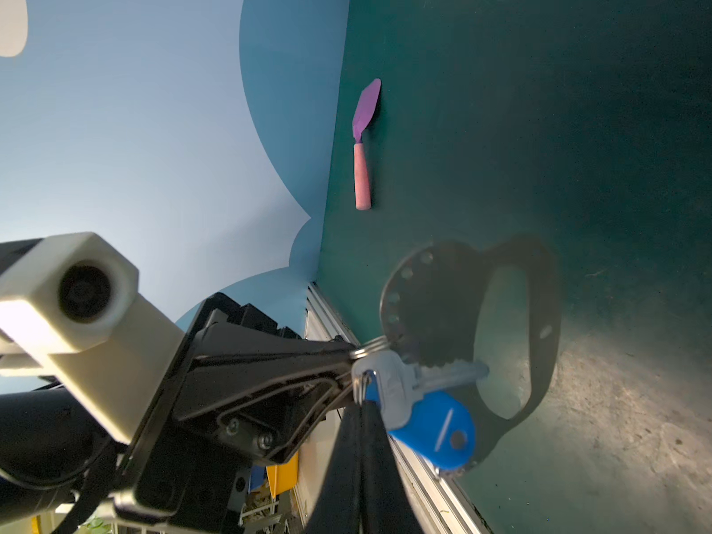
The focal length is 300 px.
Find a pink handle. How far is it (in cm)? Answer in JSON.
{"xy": [362, 179], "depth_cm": 49.6}
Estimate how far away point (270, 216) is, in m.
0.699
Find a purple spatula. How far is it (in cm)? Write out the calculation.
Location: (365, 110)
Opposite edges: (358, 209), (368, 85)
Apparent span = √((368 − 358)² + (209 − 85)²) = 124 px
True span ≈ 20.0 cm
Distance from the camera = focal length × true span ÷ apparent span = 300 × 20.0 ÷ 124 = 48.4 cm
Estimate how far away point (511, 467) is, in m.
0.271
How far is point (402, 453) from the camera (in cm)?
41.2
